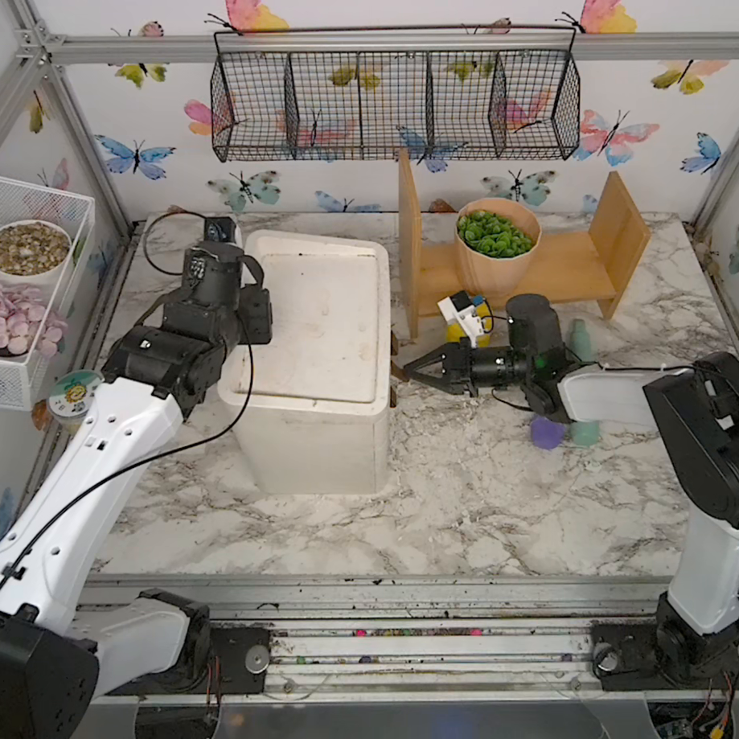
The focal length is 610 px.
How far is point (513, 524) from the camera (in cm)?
86.3
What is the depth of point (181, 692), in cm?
72.0
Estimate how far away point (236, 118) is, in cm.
102.8
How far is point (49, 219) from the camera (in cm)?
75.7
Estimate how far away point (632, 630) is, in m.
0.766
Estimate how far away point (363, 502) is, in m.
0.879
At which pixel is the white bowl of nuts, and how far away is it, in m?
(18, 251), 0.732 m
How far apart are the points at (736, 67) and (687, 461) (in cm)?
76.7
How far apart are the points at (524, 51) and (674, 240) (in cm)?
52.6
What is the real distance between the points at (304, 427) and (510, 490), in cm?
35.7
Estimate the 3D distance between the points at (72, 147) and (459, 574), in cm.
94.4
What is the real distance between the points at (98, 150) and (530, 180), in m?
0.825
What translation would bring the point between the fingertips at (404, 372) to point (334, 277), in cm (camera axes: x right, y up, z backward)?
-9.7, 13.8, 3.6
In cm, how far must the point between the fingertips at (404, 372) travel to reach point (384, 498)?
18.8
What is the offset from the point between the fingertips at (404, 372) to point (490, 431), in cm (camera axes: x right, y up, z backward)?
14.0, -10.4, -7.9
